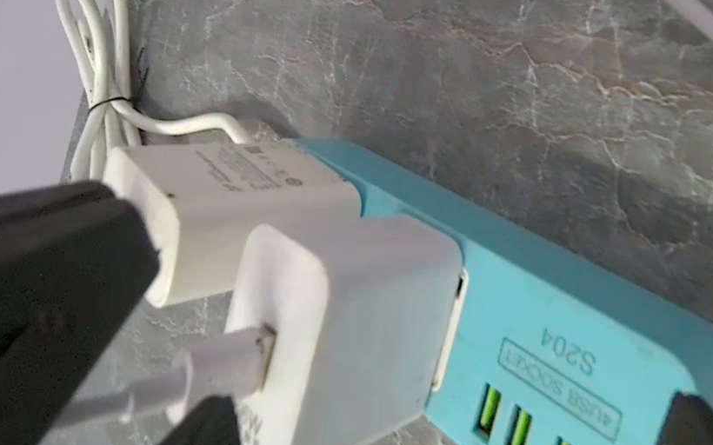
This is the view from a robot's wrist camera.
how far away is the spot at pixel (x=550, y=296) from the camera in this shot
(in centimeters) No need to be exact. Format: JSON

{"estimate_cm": 14}

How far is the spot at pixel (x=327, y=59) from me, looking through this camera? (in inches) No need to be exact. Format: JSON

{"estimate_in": 9}

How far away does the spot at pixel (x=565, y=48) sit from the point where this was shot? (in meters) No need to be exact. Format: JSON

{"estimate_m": 0.16}

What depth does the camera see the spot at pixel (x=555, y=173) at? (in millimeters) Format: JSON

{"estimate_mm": 161}

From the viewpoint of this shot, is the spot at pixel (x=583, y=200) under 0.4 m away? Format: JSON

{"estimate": true}

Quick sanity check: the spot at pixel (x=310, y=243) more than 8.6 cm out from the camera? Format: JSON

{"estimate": true}

